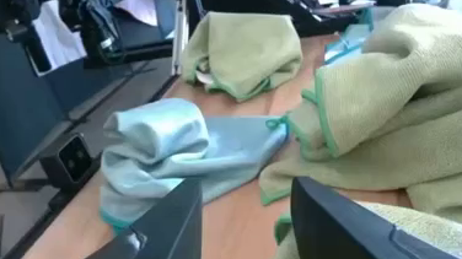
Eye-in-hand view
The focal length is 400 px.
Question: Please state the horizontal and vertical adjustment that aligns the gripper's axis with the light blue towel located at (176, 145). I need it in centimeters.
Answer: 5.4 cm to the left / 9.8 cm down

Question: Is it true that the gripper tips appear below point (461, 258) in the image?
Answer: no

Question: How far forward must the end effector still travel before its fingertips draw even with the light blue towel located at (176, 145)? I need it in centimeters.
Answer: 27.0 cm

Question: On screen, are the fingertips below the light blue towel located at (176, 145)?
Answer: yes

